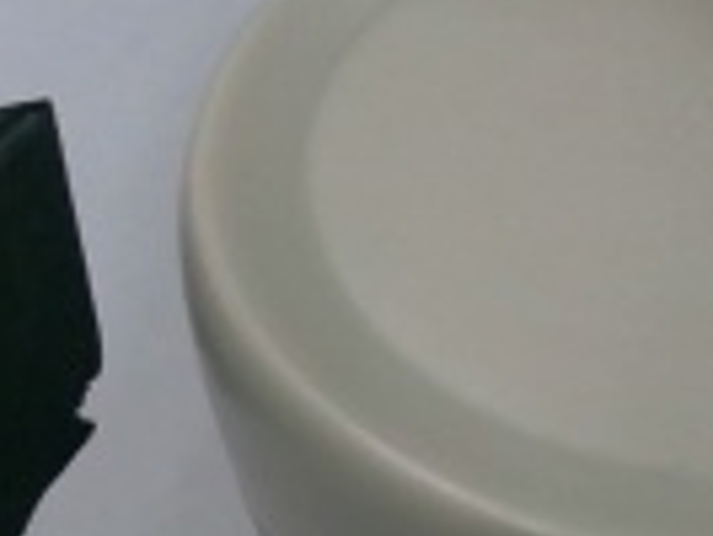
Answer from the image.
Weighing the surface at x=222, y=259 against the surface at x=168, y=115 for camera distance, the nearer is the surface at x=222, y=259.
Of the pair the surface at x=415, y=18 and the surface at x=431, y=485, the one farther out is the surface at x=415, y=18.
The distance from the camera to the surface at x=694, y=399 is 6.6 cm.
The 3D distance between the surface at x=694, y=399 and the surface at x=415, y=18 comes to 3.9 cm.
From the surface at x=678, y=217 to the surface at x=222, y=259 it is 3.0 cm.
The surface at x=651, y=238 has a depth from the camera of 7.4 cm.
